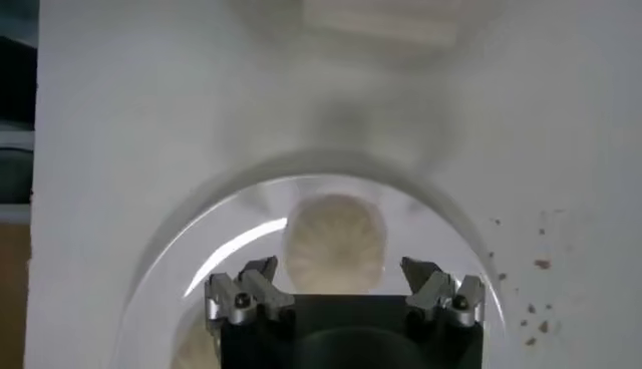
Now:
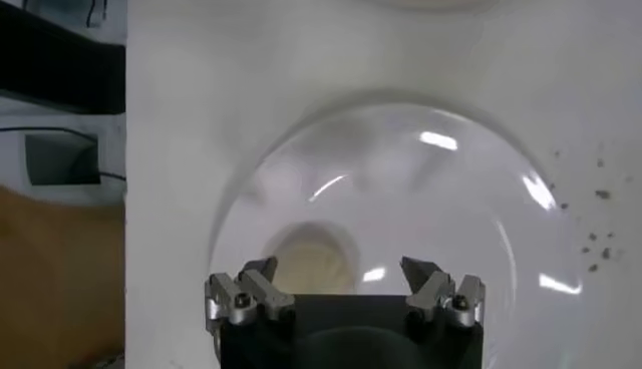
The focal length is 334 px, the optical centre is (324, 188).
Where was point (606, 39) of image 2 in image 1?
[548, 103]
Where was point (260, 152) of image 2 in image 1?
[182, 219]
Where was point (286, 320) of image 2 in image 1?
on the gripper
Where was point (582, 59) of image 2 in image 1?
[525, 123]
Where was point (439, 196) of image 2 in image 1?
[371, 268]
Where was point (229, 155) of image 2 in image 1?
[148, 222]
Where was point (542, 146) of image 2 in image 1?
[481, 214]
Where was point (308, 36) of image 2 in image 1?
[238, 95]
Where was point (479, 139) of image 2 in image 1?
[413, 211]
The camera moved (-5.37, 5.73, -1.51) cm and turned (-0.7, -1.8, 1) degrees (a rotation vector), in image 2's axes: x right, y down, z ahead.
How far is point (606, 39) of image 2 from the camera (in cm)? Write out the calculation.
Match in image 1: (548, 103)
Lens distortion: small
Corrected for the turn = (548, 103) rotated by (0.7, 1.8, -1) degrees = (563, 93)
Disparity in y = 93 − 39 = 54 px
Pixels from centre = 93 − 188 = -95 px
Depth = (focal length × move down − pixels from centre × move ahead) / disparity = (334 × 5.73 − (-95) × (-1.51)) / 54 = (1913.82 − 143.45) / 54 = 1770.37 / 54 = 32.8 cm
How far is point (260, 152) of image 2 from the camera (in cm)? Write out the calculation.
Match in image 1: (182, 219)
Lens distortion: small
Corrected for the turn = (182, 219) rotated by (0.7, 1.8, -1) degrees = (195, 217)
Disparity in x = 195 − 260 = -65 px
Pixels from centre = 195 − 324 = -129 px
Depth = (focal length × move right − pixels from centre × move ahead) / disparity = (334 × (-5.37) − (-129) × (-1.51)) / (-65) = (-1793.58 − 194.79) / (-65) = -1988.37 / (-65) = 30.6 cm
